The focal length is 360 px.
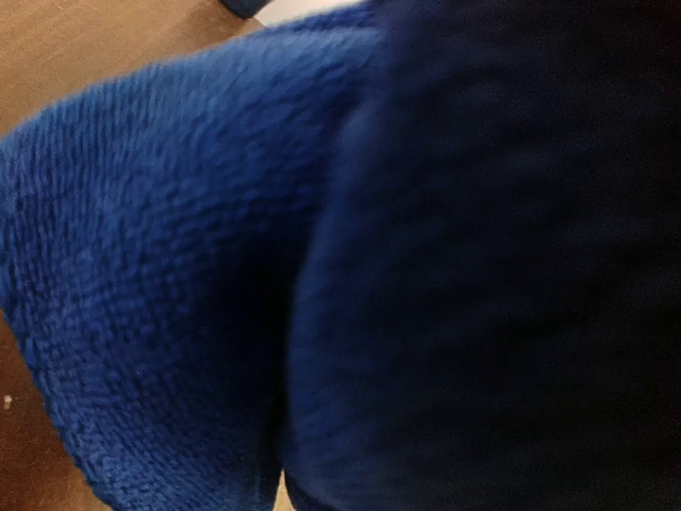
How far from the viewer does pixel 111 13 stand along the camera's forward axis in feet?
0.703
